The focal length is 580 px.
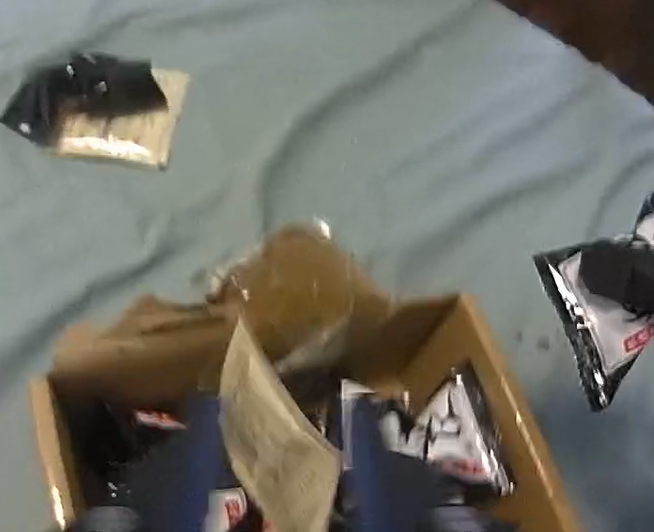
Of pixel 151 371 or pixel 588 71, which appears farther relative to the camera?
pixel 588 71

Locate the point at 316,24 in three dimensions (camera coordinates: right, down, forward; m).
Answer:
(-0.007, -0.201, 0.457)

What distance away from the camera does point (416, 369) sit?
27.0 centimetres

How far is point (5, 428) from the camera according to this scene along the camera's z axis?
0.743ft

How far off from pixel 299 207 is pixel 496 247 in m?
0.125

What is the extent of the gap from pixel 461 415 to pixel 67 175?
0.253 m

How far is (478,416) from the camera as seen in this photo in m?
0.225

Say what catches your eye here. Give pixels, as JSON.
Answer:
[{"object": "tan packet", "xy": [283, 464]}]

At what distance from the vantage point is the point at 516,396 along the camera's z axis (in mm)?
218

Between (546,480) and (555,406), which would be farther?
(555,406)

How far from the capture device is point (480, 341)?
23.0 centimetres

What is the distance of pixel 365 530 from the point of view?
0.086 metres

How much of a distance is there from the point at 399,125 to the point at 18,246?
0.862 ft

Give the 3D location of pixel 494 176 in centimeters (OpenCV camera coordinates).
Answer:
(11.7, -6.2, 39.1)

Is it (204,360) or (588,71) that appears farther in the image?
(588,71)

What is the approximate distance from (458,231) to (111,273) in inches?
8.09

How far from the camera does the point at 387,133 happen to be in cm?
39.3

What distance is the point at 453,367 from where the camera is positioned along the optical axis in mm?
244
